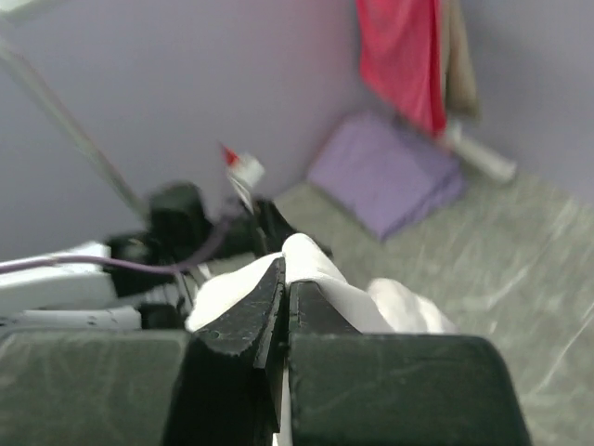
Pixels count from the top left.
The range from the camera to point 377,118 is 863mm.
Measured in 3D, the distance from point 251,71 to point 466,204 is 499mm.
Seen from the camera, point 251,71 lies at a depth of 720mm.
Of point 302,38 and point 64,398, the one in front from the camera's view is point 64,398.
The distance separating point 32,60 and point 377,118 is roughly 665mm.
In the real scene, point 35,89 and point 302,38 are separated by 481mm, point to point.
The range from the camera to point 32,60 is 550mm.
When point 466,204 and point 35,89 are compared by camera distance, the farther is point 466,204.
